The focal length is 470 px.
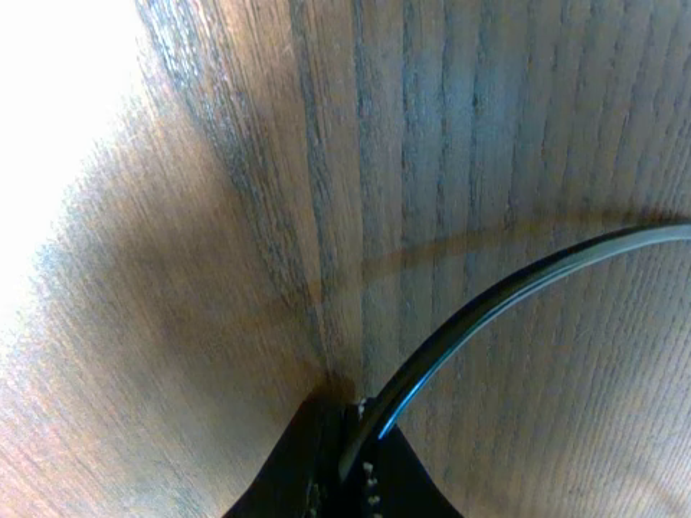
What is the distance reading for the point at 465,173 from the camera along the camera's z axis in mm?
79

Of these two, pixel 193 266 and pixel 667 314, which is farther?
pixel 667 314

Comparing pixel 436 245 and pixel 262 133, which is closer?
pixel 262 133

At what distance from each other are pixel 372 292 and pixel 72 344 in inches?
1.96

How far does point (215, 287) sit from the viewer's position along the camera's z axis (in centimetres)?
7.4

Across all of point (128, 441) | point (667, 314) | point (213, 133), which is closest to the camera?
point (213, 133)

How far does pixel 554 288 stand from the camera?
0.104 meters

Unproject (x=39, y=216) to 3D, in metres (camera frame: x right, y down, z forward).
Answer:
(-0.040, -0.006, 0.060)

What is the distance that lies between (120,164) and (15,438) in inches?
2.04

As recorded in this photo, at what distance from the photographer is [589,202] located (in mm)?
93

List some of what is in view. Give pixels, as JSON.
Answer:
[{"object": "black cable", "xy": [567, 259]}]

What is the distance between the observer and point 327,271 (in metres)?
0.080

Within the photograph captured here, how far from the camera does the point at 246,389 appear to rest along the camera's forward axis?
88 millimetres

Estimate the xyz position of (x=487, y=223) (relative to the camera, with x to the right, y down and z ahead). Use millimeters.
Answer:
(26, -7, 87)

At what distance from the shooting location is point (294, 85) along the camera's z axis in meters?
0.063

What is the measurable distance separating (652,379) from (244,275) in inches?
5.17

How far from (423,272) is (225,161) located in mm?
42

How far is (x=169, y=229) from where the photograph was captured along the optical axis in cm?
6.7
